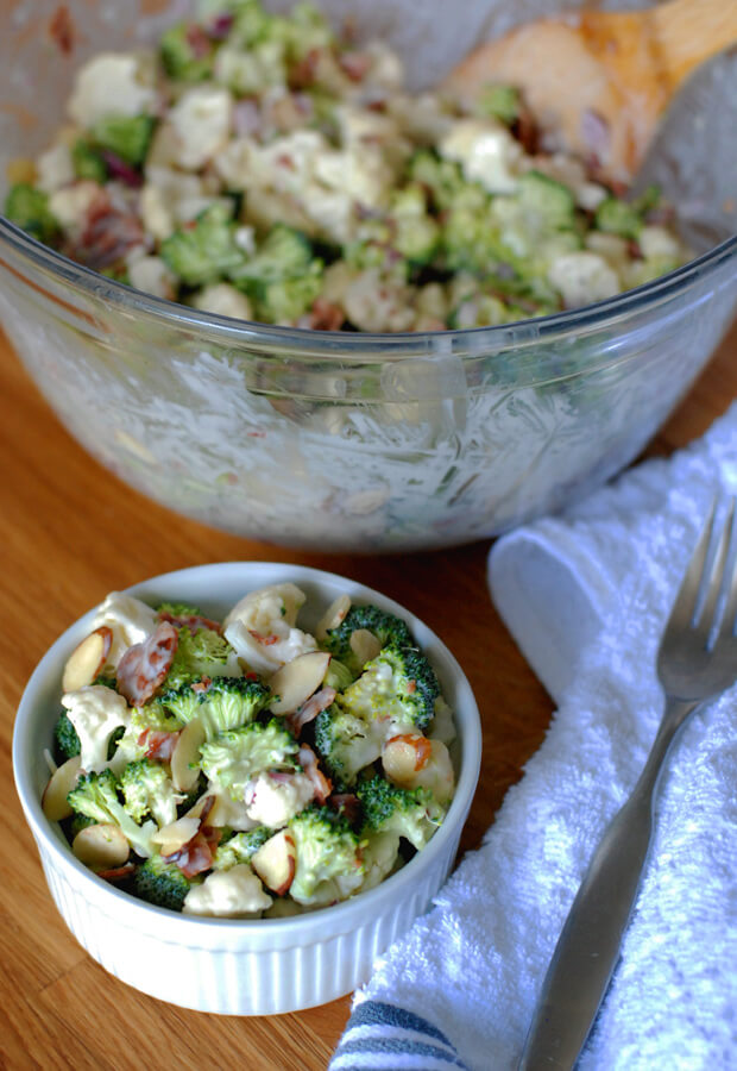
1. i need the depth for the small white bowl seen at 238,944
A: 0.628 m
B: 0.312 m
B
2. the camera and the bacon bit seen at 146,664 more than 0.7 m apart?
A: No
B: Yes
A
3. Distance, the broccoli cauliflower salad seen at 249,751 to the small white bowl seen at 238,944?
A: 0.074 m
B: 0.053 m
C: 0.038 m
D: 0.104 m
C
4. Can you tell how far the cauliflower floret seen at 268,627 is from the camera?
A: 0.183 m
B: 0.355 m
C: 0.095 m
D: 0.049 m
B
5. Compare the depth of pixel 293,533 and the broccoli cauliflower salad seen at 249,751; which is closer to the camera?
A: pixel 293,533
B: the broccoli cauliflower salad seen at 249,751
B
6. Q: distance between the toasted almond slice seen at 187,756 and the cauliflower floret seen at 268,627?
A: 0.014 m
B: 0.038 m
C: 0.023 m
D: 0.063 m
B
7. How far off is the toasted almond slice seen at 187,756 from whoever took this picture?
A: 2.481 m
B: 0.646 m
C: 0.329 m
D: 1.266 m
C
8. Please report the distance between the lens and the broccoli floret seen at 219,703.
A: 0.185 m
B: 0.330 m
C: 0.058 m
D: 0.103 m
B
